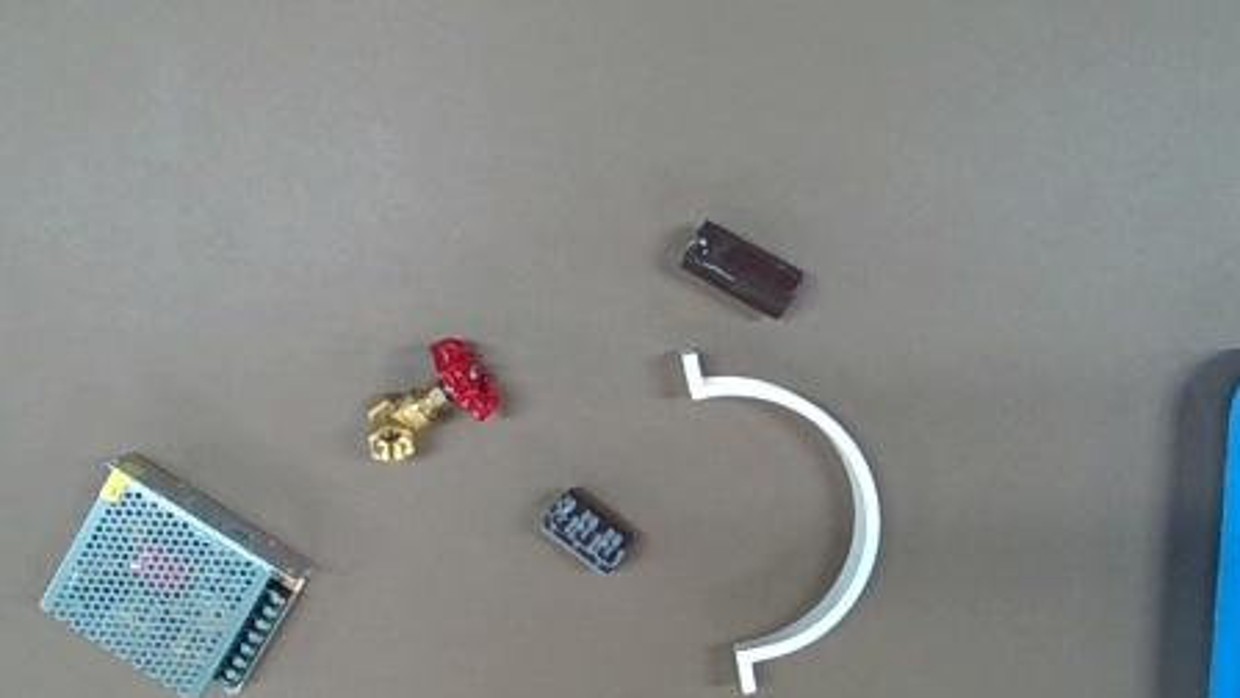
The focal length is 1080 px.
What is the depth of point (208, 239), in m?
0.630
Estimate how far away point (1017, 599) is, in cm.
61.5
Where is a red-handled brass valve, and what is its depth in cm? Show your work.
Pixel: (405, 414)
Edge pixels: (369, 425), (482, 371)
Apparent span = sqrt((482 - 369)^2 + (425 - 371)^2) = 125 px
Actual span: about 7.3 cm
Depth = focal length * actual span / apparent span = 1080 * 7.3 / 125 = 63.1 cm
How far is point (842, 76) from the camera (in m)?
0.588
